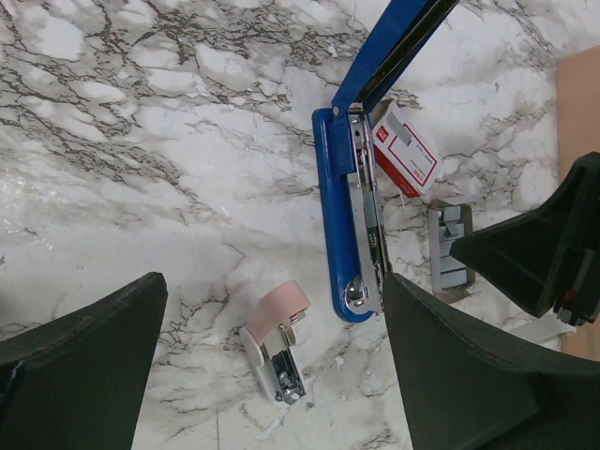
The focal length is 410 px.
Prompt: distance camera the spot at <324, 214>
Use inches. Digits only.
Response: 11.1

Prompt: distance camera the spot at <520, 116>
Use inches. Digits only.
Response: 15.7

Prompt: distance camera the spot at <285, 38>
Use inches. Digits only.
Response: 10.7

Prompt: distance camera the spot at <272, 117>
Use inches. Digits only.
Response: 10.5

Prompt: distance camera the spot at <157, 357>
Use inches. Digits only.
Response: 9.1

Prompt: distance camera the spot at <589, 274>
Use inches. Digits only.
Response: 8.6

